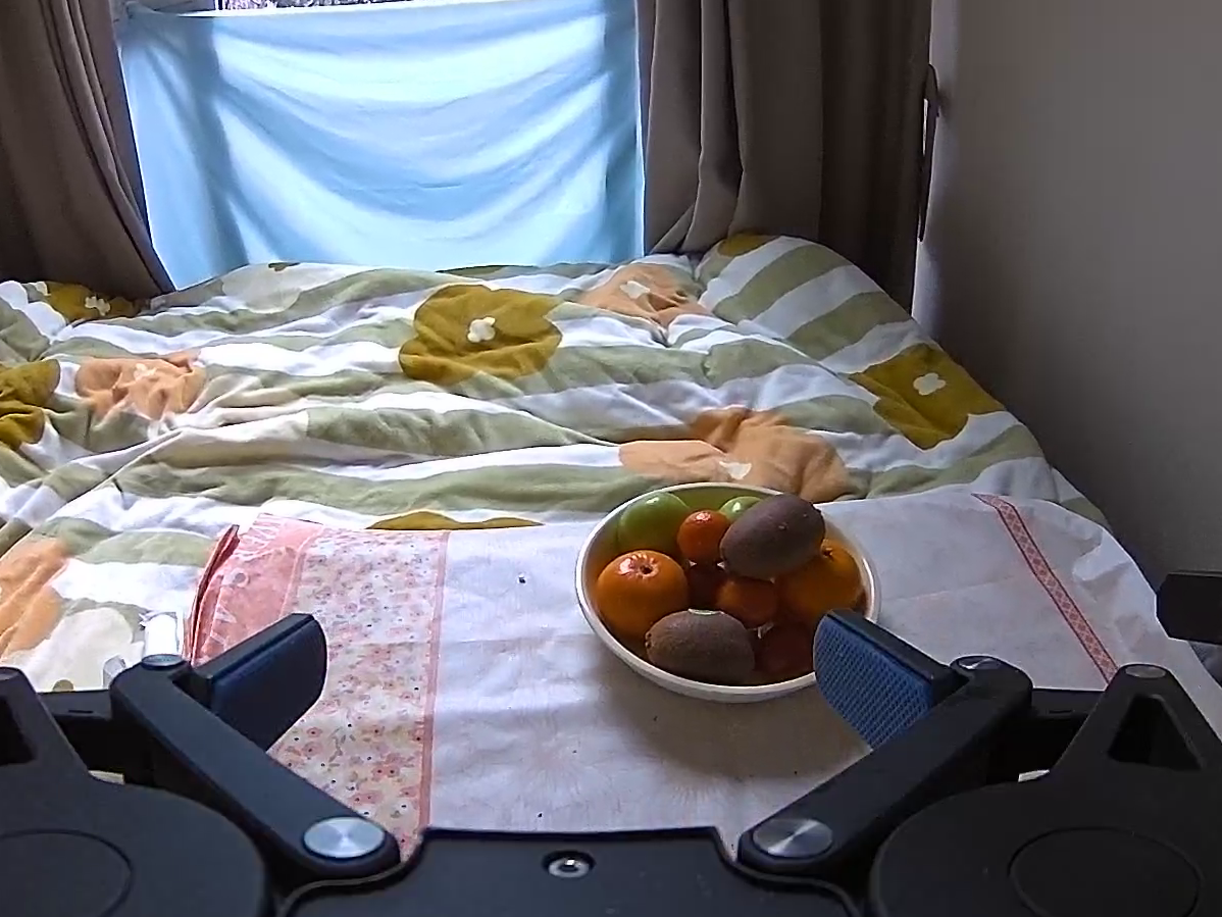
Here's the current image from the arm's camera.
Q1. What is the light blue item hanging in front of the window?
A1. It is a piece of fabric covering most of the window.

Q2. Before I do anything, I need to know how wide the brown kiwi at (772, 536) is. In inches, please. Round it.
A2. approximately 2 in

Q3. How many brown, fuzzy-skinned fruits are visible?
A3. There are two brown, fuzzy-skinned fruits visible.

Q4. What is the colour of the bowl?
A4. The bowl is white.

